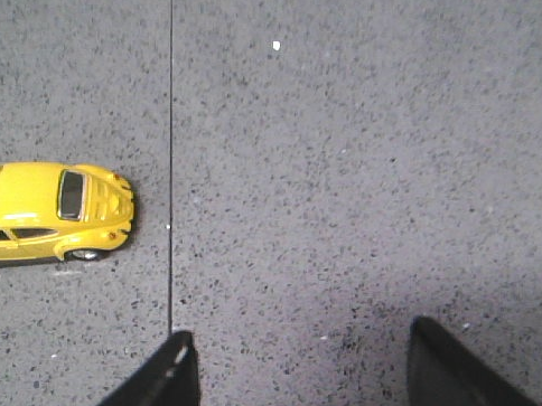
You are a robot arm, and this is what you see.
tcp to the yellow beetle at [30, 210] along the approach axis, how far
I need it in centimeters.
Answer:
14.3 centimeters
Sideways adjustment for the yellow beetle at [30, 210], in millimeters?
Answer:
128 millimeters to the left
